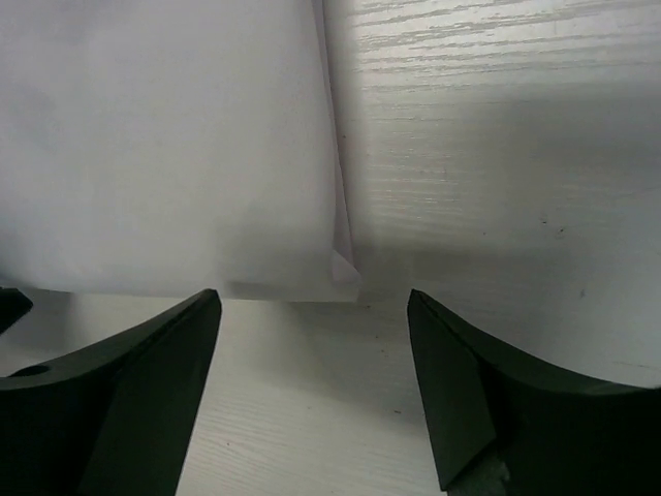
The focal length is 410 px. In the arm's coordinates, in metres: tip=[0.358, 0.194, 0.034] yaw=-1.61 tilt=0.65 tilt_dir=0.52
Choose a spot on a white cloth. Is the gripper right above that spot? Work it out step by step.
White cloth: at (170, 167)
Spot straight below the gripper: (333, 279)
Error right in the picture: about -0.077 m
Error up in the picture: about 0.042 m
Picture right, in the arm's axes = (cos(yaw), sin(yaw)) = (cos(-1.61), sin(-1.61)) = (-0.039, -0.999)
Picture up, in the arm's axes = (-sin(yaw), cos(yaw)) = (0.999, -0.039)
Move = error right * picture right + error up * picture up = -0.077 * (-0.039, -0.999) + 0.042 * (0.999, -0.039) = (0.045, 0.075) m
Goal = tip + move = (0.358, 0.194) + (0.045, 0.075) = (0.403, 0.269) m
Length of the move = sqrt(0.045^2 + 0.075^2) = 0.087 m
Lined up (within 0.02 m)? 0.087 >= 0.02, so no
